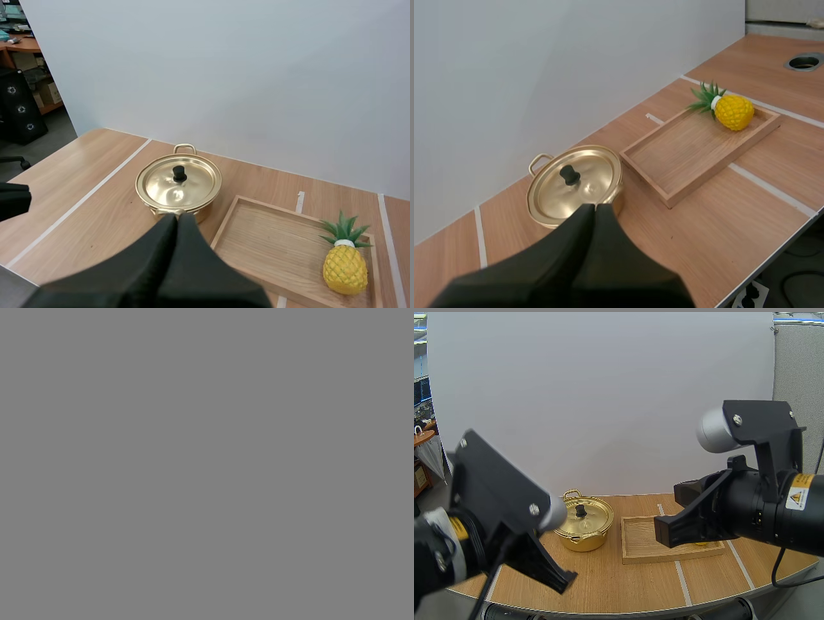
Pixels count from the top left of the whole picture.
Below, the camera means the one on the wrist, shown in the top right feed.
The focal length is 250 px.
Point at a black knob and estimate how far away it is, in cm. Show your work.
Pixel: (569, 173)
Edge pixels: (562, 168), (576, 183)
Apparent size = sqrt((576 - 562)**2 + (183 - 168)**2) = 21 px
Physical size ~ 3.4 cm
Distance = focal length * physical size / apparent size = 250 * 3.4 / 21 = 40.5 cm
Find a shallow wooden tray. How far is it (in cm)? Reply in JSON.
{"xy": [689, 154], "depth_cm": 46.3}
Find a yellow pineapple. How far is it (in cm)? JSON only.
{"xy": [733, 111], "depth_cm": 43.4}
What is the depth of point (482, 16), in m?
0.40
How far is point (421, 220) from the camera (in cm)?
51.7
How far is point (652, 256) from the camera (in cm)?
35.6
